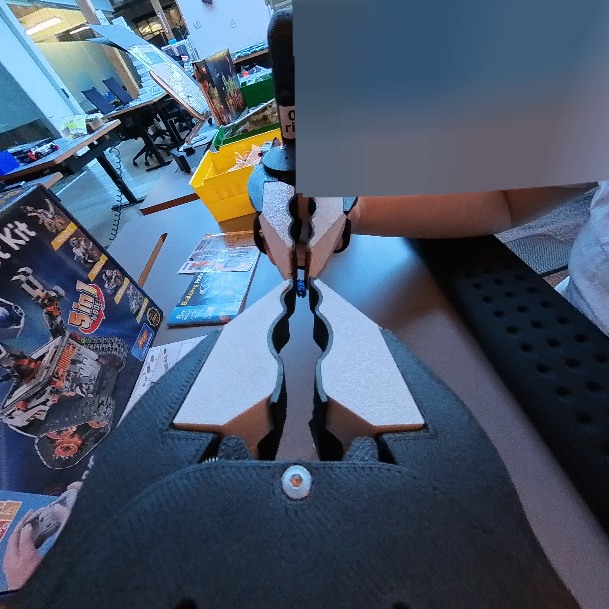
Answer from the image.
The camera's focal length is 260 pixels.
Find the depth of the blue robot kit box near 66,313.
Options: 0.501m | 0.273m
0.273m
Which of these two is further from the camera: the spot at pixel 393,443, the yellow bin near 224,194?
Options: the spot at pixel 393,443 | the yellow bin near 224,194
the yellow bin near 224,194
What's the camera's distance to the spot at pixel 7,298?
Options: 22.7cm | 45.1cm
22.7cm
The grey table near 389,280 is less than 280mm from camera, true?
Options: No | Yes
No
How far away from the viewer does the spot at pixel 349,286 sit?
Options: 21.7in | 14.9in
14.9in
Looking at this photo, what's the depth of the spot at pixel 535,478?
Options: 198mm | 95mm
198mm
